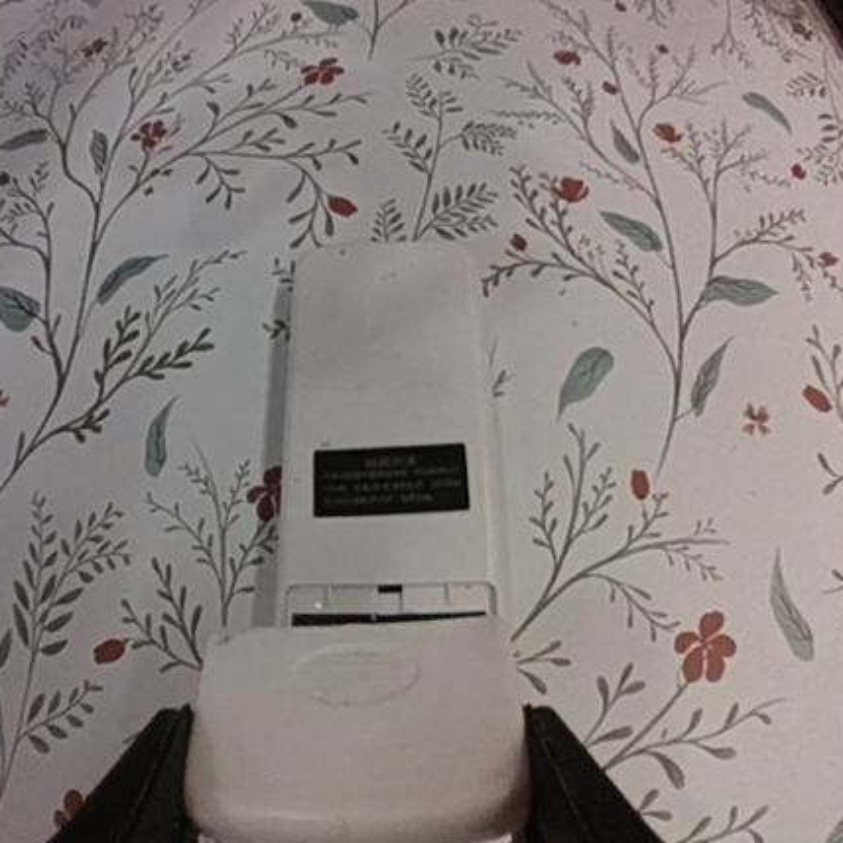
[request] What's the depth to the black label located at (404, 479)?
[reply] 15.9cm
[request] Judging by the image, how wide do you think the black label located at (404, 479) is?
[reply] 1.6cm
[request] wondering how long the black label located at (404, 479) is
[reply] 3.6cm
